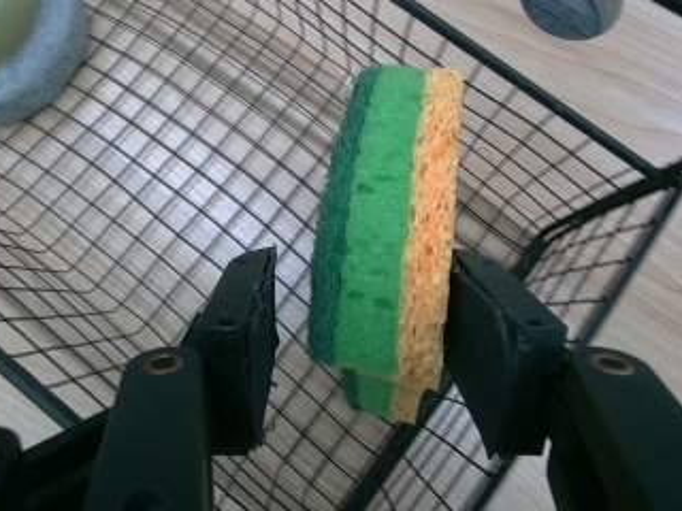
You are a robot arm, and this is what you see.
Measured in 3D, the distance from the spot at pixel 644,235 to the spot at pixel 114,88 is 212 mm.
From the lens, the spot at pixel 275,126 is about 205 mm away.
Between the spot at pixel 11,339 and the spot at pixel 171,377, the one more in the foreground is the spot at pixel 171,377.
The camera is separated from the spot at pixel 114,88 by 206 mm.
